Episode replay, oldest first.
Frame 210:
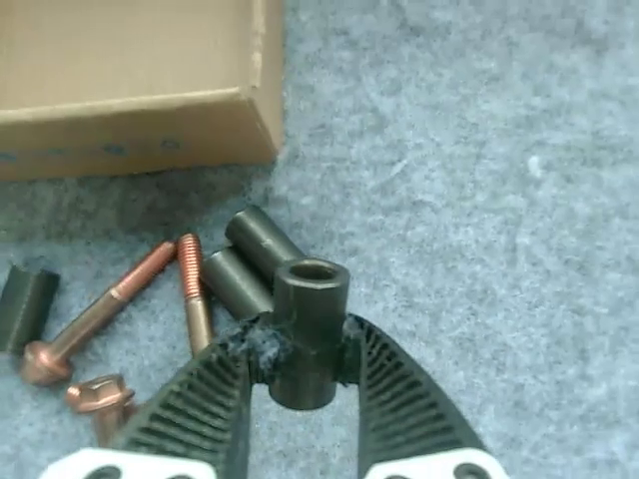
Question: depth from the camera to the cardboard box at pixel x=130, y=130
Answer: 16.0cm

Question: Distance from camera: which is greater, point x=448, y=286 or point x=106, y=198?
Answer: point x=106, y=198

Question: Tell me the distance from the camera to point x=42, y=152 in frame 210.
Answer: 17.5cm

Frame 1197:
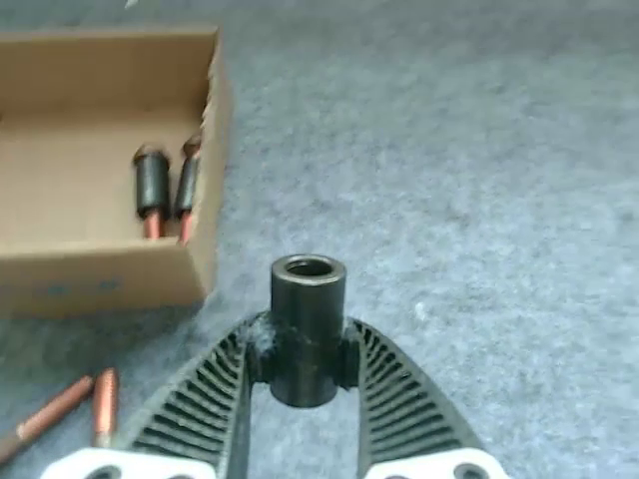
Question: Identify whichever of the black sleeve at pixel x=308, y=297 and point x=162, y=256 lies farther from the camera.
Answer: point x=162, y=256

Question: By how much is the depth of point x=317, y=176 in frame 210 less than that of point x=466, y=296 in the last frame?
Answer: 2.9cm

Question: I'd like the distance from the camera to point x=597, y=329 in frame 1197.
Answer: 20.9cm

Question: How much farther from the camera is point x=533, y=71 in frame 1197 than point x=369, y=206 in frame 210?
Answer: 13.1cm

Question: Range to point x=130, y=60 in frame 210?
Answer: 21.3cm

